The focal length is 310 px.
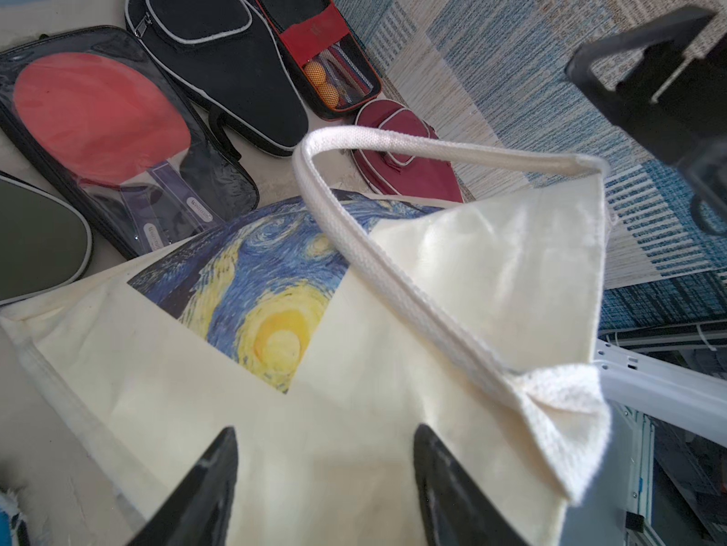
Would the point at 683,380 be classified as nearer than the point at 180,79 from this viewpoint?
No

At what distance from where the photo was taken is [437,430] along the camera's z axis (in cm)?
10.9

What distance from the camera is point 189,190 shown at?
0.332 meters

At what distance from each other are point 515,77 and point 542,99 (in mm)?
60

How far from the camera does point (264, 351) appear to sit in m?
0.135

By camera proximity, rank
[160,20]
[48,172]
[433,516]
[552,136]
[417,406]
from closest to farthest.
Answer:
1. [433,516]
2. [417,406]
3. [48,172]
4. [160,20]
5. [552,136]

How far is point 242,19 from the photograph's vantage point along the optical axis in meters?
0.423

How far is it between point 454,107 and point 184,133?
530 mm

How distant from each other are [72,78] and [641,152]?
31.75 inches

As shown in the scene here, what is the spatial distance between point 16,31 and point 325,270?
1.557 ft

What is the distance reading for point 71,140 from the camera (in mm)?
278

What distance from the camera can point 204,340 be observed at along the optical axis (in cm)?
14.8

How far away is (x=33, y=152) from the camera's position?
0.865 feet

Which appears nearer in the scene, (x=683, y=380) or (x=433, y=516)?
(x=433, y=516)

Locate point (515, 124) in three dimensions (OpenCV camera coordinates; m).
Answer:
(0.284, -0.264, 0.612)

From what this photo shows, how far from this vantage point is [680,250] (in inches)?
23.42

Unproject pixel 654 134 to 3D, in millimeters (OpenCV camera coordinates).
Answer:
(205, -93, 241)

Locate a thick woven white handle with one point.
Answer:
(378, 264)
